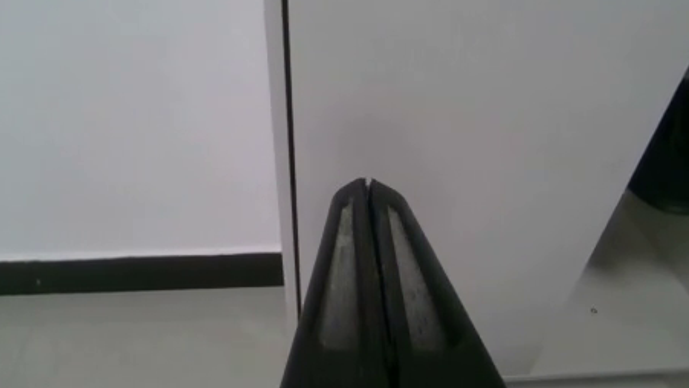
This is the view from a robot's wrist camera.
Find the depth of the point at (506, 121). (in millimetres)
320 millimetres.
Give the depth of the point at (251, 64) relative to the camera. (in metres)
0.584 metres.
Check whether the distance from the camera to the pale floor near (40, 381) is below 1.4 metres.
Yes.
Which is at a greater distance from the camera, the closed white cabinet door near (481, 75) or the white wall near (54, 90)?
The white wall.
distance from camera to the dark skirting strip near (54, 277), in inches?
29.8 inches.
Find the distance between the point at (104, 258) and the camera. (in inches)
29.5 inches.
